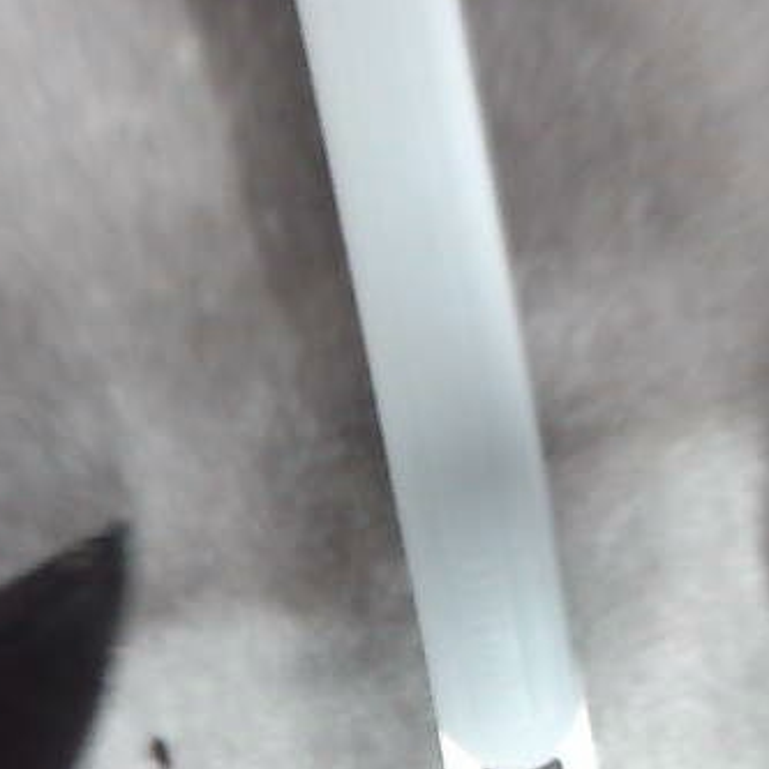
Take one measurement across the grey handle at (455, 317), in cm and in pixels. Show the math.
Real size ≈ 2.0 cm
Edge pixels: (363, 335), (519, 305)
Apparent size = √((519 − 363)² + (335 − 305)²) = 159 px
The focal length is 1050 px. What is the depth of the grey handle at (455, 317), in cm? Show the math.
Distance from the camera = focal length × real size / apparent size = 1050 × 2.0 / 159 = 13.2 cm
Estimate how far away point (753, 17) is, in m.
0.144
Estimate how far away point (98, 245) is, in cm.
14.0
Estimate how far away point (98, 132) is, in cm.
14.0
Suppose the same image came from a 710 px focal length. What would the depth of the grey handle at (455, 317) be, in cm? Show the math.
Distance from the camera = focal length × real size / apparent size = 710 × 2.0 / 159 = 8.9 cm
